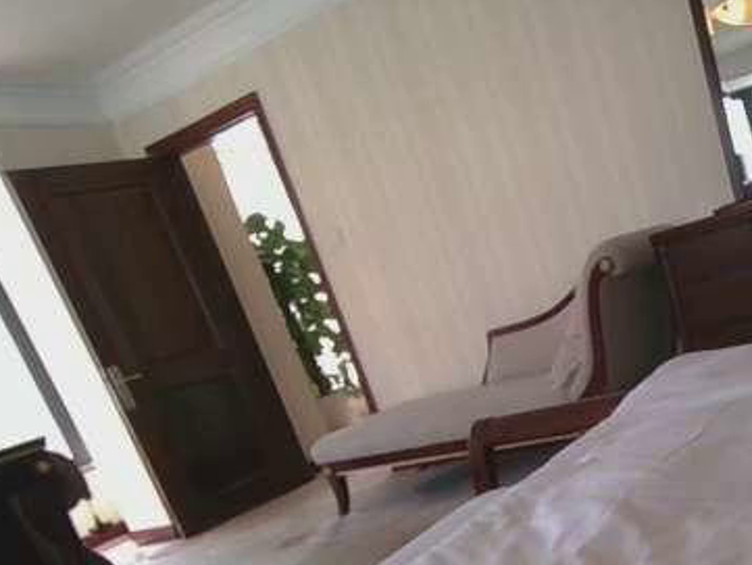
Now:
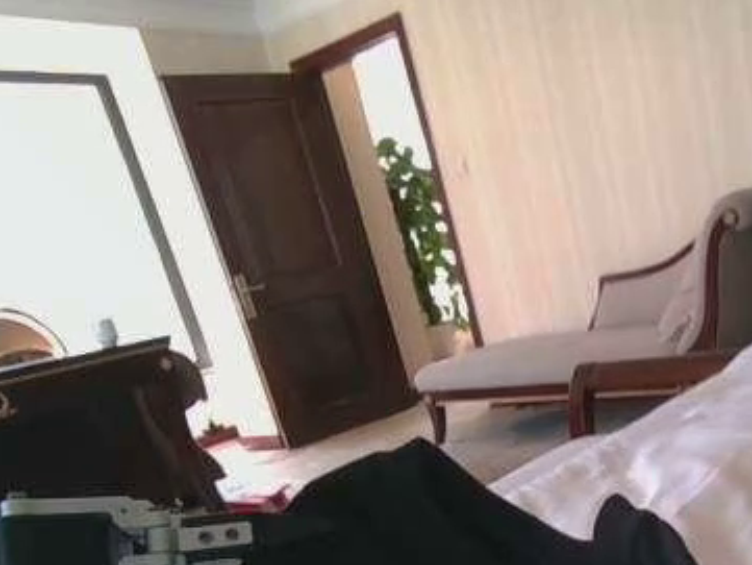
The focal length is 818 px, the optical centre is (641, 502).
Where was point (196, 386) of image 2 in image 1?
[78, 485]
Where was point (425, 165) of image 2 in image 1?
[298, 237]
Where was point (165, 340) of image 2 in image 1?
[40, 442]
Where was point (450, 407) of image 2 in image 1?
[352, 476]
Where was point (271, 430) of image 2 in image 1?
[164, 521]
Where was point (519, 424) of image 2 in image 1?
[423, 485]
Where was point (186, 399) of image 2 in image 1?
[68, 499]
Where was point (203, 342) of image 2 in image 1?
[79, 439]
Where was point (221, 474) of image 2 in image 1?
out of view
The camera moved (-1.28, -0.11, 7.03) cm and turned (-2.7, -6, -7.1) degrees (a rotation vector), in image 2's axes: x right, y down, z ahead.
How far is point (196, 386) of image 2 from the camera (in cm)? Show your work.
Match in image 1: (78, 485)
Lens distortion: small
Corrected for the turn = (78, 485) rotated by (2.7, 6, 7.1) degrees = (202, 388)
Parallax in x = 202 - 196 = 6 px, too small to triangulate
Estimated depth ~ 346.1 cm
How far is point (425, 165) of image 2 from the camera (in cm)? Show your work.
Match in image 1: (298, 237)
Lens distortion: small
Corrected for the turn = (298, 237) rotated by (2.7, 6, 7.1) degrees = (426, 169)
Parallax in y = 169 - 165 = 4 px, too small to triangulate
Estimated depth ~ 456.1 cm
